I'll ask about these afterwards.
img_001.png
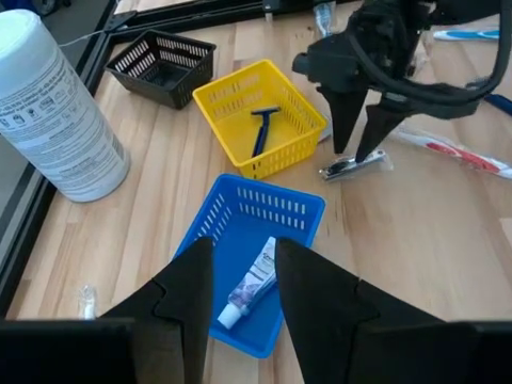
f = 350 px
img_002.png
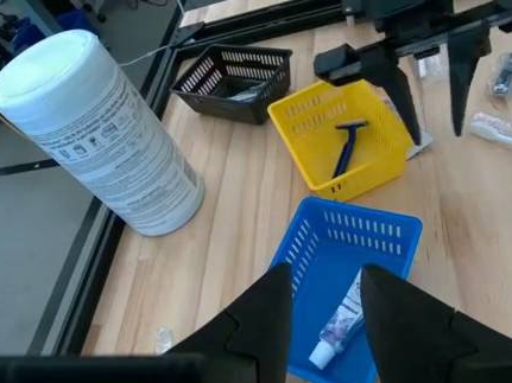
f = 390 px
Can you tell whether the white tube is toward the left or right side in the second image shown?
Left

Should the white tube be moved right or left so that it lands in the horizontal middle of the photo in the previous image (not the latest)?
Right

